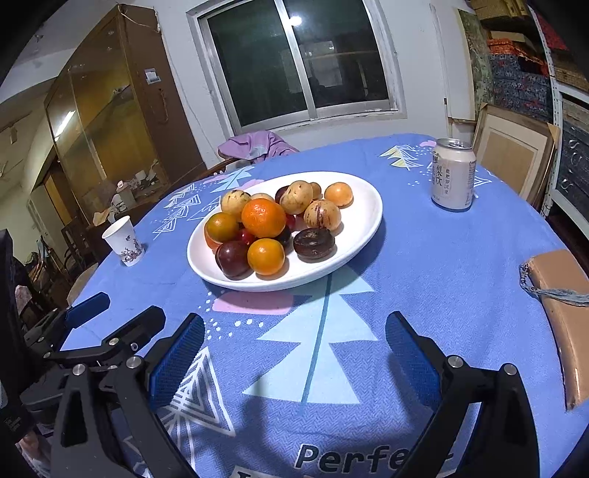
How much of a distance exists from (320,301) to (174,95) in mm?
1592

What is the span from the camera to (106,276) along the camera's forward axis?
1.174ft

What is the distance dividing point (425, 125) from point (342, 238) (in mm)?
1365

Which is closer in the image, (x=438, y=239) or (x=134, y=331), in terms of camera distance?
(x=134, y=331)

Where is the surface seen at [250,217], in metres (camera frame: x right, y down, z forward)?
(-0.047, -0.034, 0.229)

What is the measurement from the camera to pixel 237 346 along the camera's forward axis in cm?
18.8

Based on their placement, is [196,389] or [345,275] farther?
[345,275]

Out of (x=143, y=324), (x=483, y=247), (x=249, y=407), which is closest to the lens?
(x=143, y=324)

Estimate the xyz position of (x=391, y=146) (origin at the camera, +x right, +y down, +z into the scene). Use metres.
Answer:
(0.238, -0.261, 0.486)

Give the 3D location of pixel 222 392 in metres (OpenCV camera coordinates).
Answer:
(-0.060, 0.118, 0.154)

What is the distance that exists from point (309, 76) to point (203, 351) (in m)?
1.535

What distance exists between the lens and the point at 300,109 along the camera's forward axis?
129.7 cm

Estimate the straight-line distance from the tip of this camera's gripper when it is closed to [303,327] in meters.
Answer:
0.068

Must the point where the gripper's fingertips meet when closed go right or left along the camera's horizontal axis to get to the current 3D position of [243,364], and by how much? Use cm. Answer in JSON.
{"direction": "left", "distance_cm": 4.6}

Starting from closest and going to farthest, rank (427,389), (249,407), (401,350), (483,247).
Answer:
(427,389) → (401,350) → (249,407) → (483,247)

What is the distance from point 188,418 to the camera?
0.446 ft

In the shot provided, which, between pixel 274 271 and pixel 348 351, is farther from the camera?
pixel 274 271

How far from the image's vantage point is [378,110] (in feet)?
3.924

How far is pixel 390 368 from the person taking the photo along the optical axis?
0.139m

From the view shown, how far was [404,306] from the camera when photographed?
0.177 metres

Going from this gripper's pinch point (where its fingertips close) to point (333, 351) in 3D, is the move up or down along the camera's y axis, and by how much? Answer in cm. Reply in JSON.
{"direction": "down", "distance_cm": 4.3}

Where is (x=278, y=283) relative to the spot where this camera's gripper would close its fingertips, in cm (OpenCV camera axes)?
(-1.5, -0.9, 5.8)

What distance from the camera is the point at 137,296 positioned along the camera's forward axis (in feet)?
0.934

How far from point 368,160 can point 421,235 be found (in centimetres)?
27.1

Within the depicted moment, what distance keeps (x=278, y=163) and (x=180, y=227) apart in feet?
0.955

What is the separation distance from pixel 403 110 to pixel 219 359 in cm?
152.3

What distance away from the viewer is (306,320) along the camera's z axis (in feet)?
0.641
